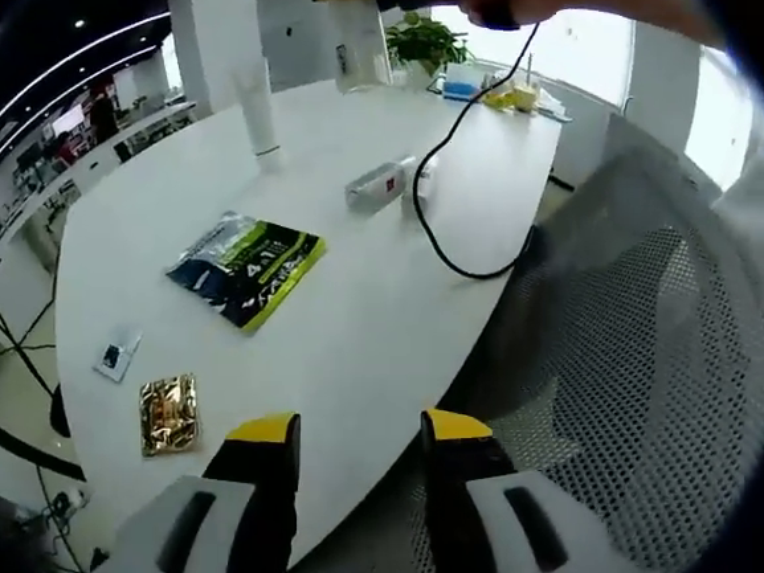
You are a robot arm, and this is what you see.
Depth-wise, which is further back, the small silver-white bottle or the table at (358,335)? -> the small silver-white bottle
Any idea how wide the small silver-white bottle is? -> ~4.3 centimeters
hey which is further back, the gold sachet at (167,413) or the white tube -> the white tube
